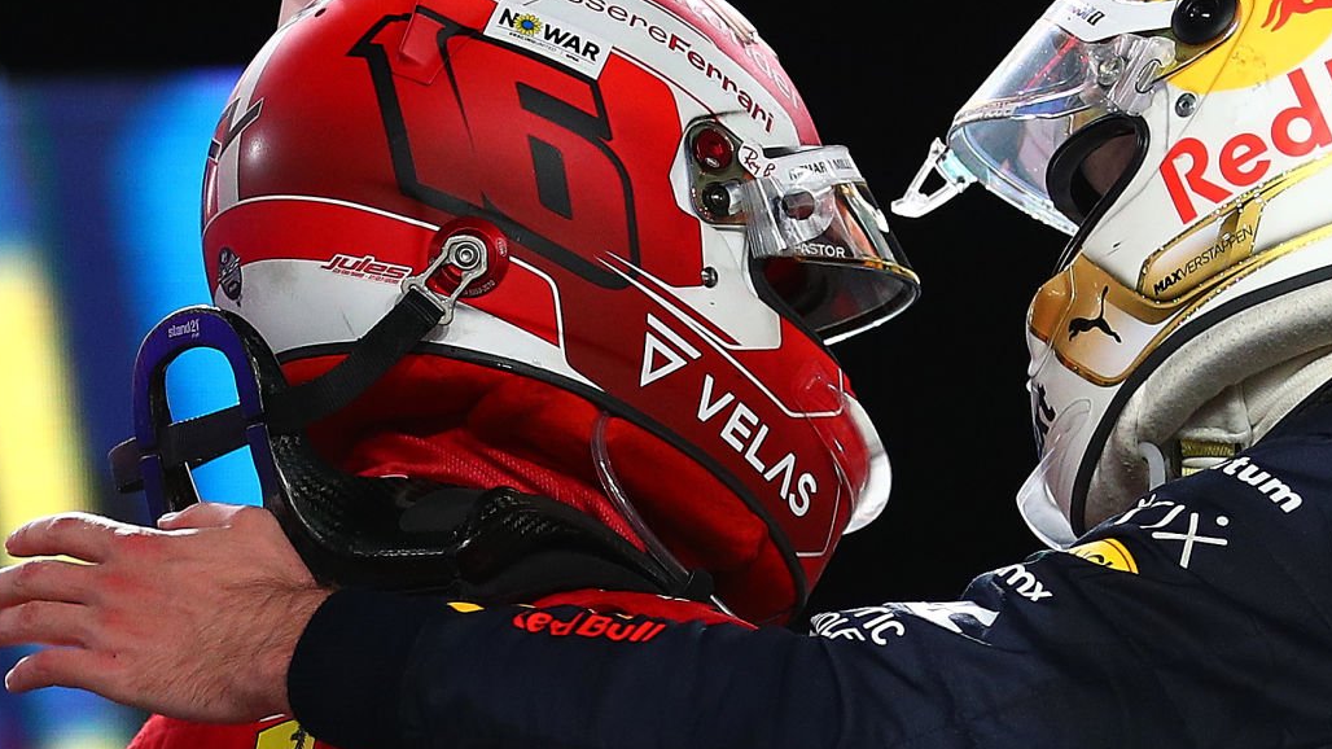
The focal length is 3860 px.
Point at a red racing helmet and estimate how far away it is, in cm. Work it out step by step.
Location: (564, 231)
Edges: (283, 13), (883, 480)
Apparent size = √((883 − 283)² + (480 − 13)²) = 760 px
Real size ≈ 32.1 cm
Depth = focal length × real size ÷ apparent size = 3860 × 32.1 ÷ 760 = 163.0 cm
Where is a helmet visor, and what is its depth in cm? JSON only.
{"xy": [1050, 100], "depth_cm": 171.8}
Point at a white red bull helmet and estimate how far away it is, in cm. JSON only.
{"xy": [1326, 172], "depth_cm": 163.5}
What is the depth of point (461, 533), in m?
1.56
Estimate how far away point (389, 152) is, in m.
1.59
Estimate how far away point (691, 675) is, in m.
1.44
